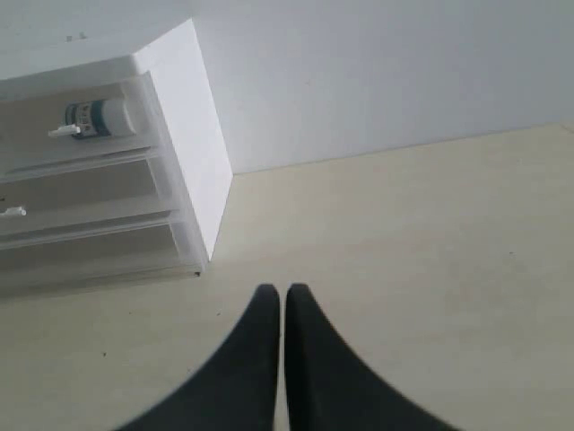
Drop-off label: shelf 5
[request] What is the Euclidean distance between point <526, 256> and the bottle at <96, 118>?
[reply] Approx. 17.0 inches
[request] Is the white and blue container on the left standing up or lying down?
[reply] It is lying on its side.
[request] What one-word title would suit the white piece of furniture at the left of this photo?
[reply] Drawers
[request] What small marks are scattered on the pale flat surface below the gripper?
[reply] A few dark specks
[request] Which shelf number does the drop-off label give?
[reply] The drop-off label gives shelf 5.
[request] need distance point <522, 376> to point <250, 339>
[reply] Approx. 12.2 inches
